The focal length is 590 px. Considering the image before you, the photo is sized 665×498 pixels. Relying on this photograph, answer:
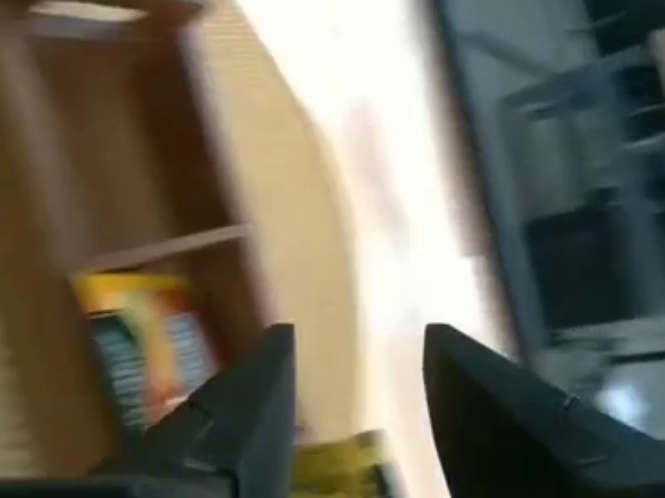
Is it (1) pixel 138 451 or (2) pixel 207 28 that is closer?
(1) pixel 138 451

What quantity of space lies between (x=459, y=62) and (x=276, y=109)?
242 mm

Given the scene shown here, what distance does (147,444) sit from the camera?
0.06 meters

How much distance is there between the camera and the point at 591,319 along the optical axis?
257.4 cm

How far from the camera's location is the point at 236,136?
28.9 centimetres

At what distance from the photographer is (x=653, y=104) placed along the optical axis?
8.526 ft

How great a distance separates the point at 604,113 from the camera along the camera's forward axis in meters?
2.66

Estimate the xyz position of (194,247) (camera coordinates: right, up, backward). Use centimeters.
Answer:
(-4.5, 0.1, -19.2)

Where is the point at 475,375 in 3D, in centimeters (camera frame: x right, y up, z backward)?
(2.0, -1.8, -8.4)

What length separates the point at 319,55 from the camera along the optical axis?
0.36 m

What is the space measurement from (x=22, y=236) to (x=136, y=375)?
54mm

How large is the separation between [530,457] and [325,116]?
0.30 metres

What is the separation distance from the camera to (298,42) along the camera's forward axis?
34.8cm

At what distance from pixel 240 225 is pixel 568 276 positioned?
2594 millimetres

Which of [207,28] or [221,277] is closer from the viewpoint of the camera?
[221,277]

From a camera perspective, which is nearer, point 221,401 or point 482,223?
point 221,401

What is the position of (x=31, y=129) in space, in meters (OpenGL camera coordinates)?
(-0.086, 0.034, -0.166)

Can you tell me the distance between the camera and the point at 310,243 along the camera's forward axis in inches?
12.48

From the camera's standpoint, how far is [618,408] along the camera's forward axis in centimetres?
315.8

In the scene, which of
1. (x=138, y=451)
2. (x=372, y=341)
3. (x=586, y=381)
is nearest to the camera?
(x=138, y=451)

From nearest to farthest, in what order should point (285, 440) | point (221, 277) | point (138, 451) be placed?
point (138, 451) < point (285, 440) < point (221, 277)

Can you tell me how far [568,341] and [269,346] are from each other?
3.23 m
